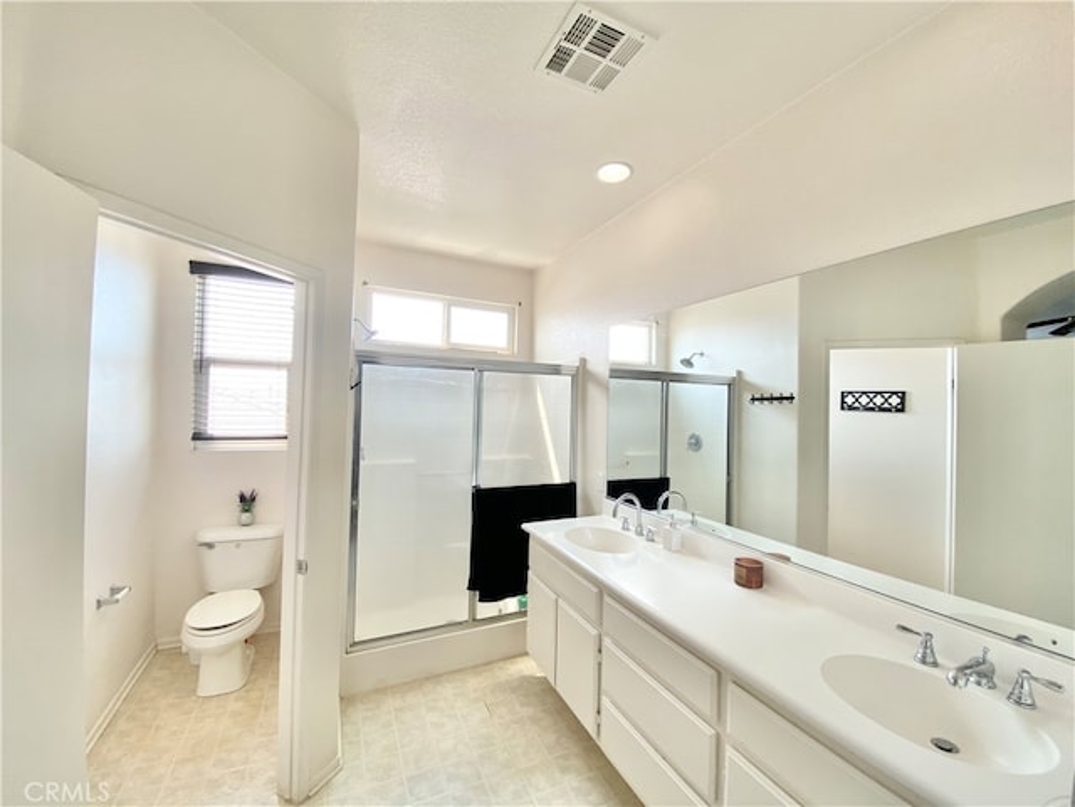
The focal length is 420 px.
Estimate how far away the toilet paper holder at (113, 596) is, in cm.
190.5
